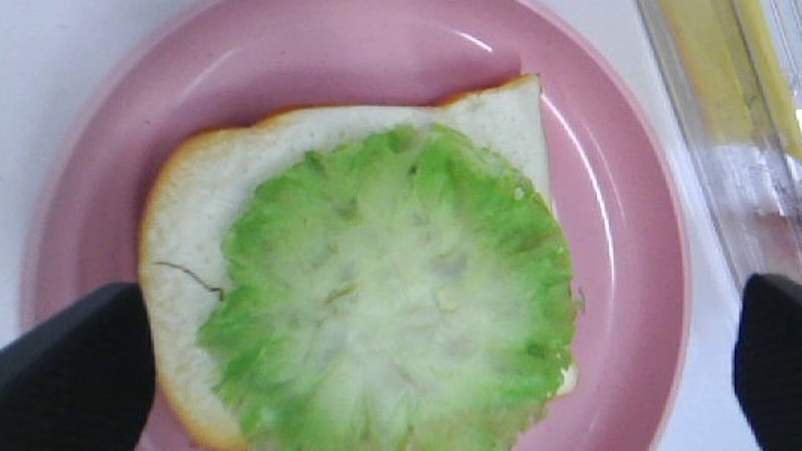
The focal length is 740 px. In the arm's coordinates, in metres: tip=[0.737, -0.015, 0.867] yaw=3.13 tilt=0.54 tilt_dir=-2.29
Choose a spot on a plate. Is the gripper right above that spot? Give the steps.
Plate: at (362, 30)
Spot straight below the gripper: (309, 255)
Gap right in the picture ≈ 0.020 m
Gap up in the picture ≈ 0.071 m
Picture right, in the arm's axes = (cos(yaw), sin(yaw)) = (cos(3.13), sin(3.13)) = (-1.000, 0.012)
Picture up, in the arm's axes = (-sin(yaw), cos(yaw)) = (-0.012, -1.000)
Move = gap right · picture right + gap up · picture up = 0.020 · (-1.000, 0.012) + 0.071 · (-0.012, -1.000) = (-0.021, -0.071) m
Target = tip + move = (0.737, -0.015) + (-0.021, -0.071) = (0.716, -0.086) m
Distance to move = √((-0.021)² + (-0.071)²) = 0.074 m
Lined up (within 0.02 m)? 0.074 ≥ 0.02, so no
